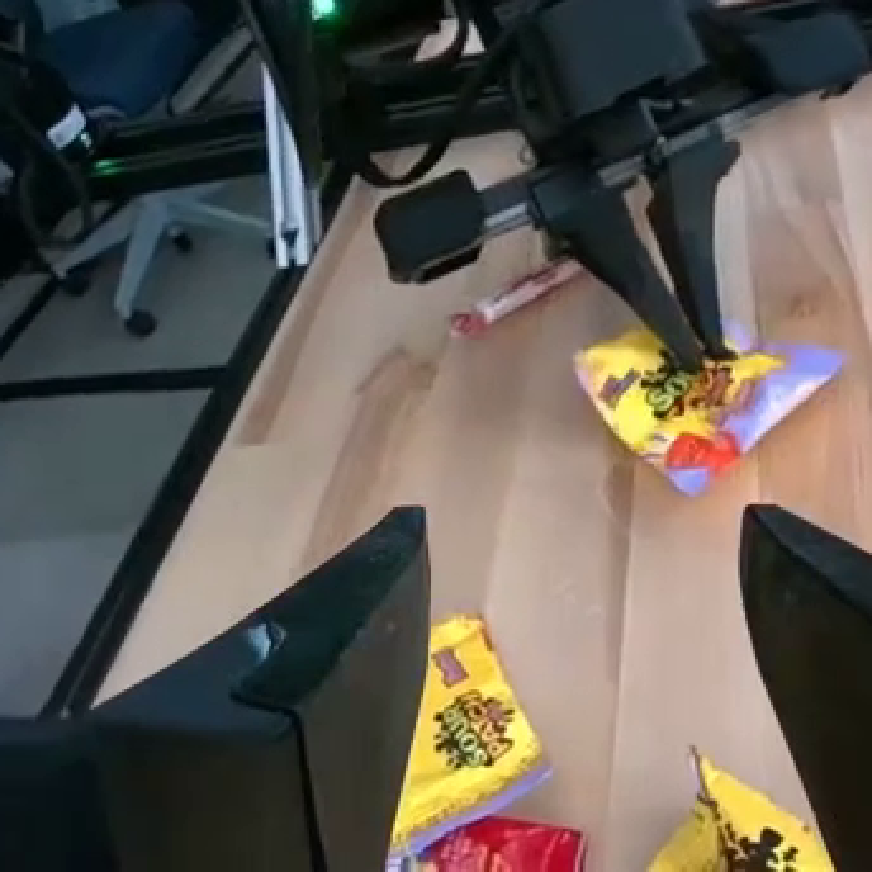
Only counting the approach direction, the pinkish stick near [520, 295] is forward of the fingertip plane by 279 mm.
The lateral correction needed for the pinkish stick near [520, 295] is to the left.
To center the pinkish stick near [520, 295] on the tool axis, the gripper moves 15 mm to the left and 28 mm down.
